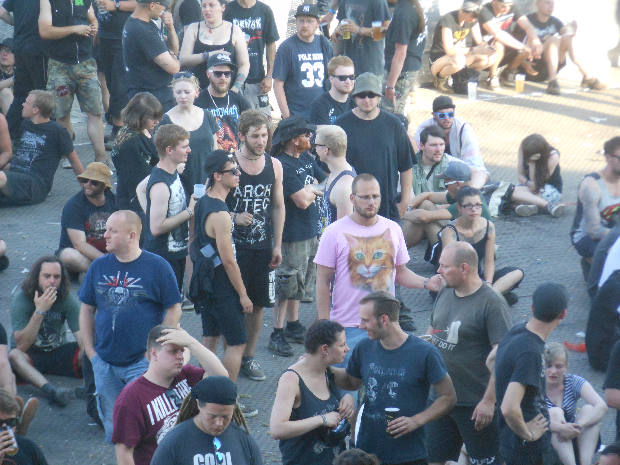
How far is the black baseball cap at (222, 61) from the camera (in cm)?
2715.0
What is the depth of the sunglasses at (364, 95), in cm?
2640.0
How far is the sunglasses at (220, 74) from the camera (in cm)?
2721.7
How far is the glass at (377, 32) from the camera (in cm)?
3350.0
